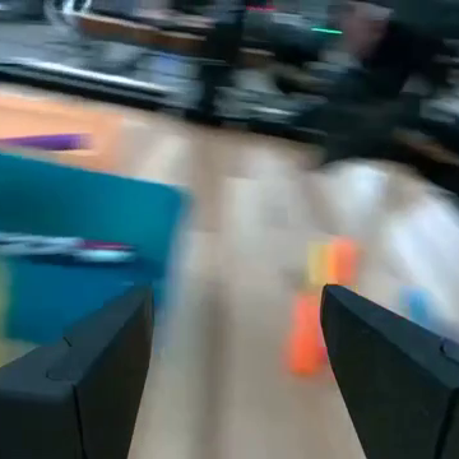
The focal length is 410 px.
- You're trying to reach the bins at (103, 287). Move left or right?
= left
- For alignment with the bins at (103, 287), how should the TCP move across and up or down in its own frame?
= left: 6.8 cm, then down: 5.0 cm
